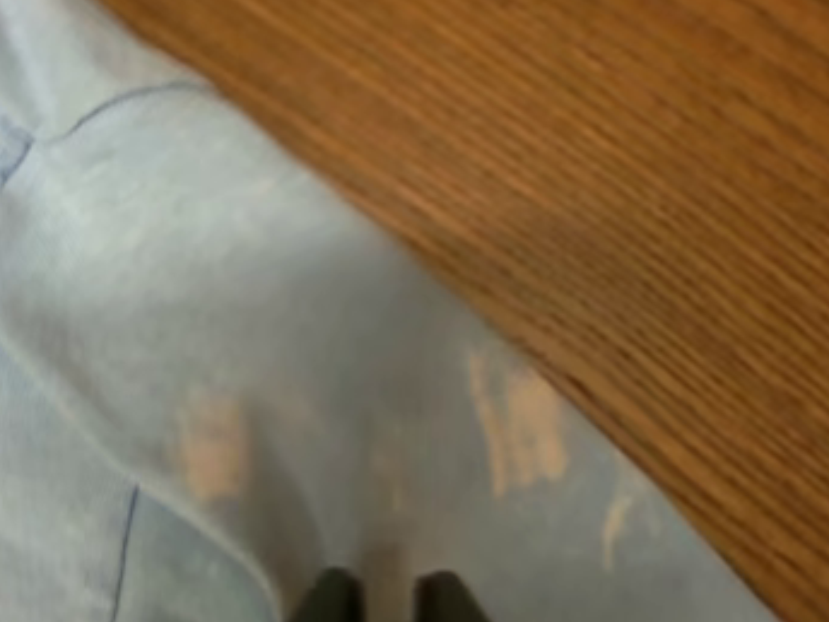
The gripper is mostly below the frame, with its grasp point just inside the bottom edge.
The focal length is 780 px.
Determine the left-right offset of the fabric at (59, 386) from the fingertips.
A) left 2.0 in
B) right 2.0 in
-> A) left 2.0 in
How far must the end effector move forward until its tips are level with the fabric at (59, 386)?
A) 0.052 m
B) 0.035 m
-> B) 0.035 m
